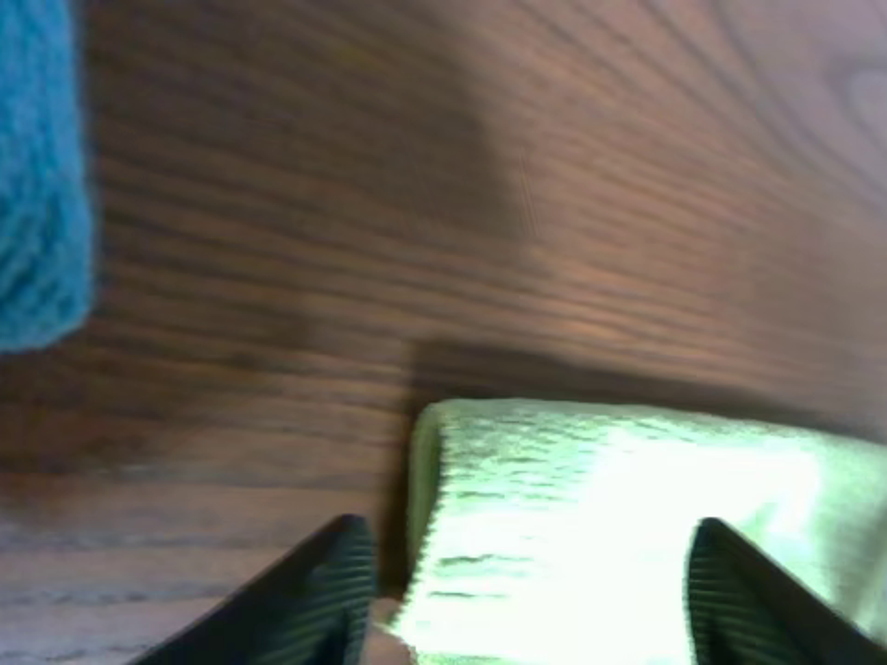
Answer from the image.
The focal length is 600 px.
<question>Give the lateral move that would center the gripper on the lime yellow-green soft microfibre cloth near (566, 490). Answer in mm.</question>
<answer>Right 11 mm</answer>
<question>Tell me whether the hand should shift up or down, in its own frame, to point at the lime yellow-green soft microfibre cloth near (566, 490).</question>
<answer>Down</answer>
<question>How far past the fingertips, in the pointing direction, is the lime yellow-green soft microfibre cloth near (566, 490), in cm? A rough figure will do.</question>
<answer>Around 5 cm</answer>
